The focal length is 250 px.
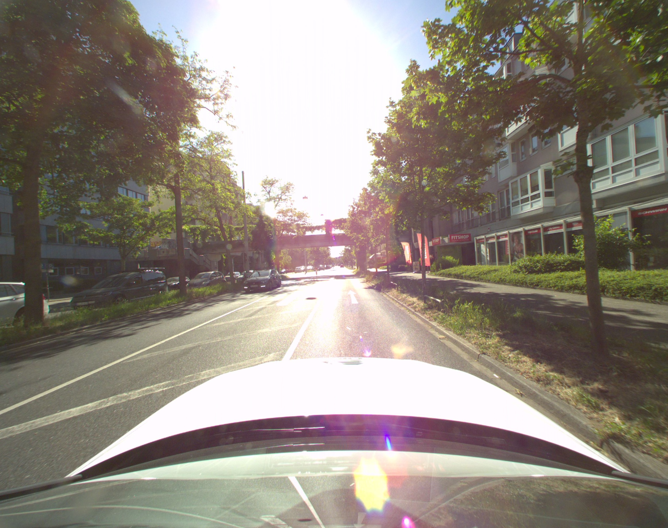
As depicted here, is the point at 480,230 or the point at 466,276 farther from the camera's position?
the point at 480,230

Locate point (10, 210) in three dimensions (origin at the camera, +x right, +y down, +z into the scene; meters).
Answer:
(-30.17, -4.71, 22.96)

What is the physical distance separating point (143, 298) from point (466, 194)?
15.9 meters

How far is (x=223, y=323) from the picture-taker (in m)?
6.98

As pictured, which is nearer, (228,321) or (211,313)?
(228,321)

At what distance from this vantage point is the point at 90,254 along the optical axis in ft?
110

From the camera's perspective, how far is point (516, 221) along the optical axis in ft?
59.2

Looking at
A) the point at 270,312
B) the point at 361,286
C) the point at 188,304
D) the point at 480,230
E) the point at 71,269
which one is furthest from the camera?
the point at 71,269

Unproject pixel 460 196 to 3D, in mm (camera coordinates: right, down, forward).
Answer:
(3958, -2107, 8123)

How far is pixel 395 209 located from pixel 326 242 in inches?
1212

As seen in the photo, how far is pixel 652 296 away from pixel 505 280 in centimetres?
516

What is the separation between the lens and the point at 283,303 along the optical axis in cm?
1022

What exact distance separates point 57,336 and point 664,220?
96.4 feet

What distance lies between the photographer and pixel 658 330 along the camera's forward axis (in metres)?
4.01

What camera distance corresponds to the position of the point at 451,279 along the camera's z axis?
15268mm

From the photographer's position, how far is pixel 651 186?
33.3 feet

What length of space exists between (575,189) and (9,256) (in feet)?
126

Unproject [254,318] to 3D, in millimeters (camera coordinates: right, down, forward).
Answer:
(-2484, 1625, 7372)

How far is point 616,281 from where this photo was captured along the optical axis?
6.63 m

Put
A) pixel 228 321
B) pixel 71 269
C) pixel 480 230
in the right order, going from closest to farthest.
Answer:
pixel 228 321 → pixel 480 230 → pixel 71 269

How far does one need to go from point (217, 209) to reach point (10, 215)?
809 inches

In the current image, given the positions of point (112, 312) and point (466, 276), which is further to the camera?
point (466, 276)

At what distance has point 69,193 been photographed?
394 inches
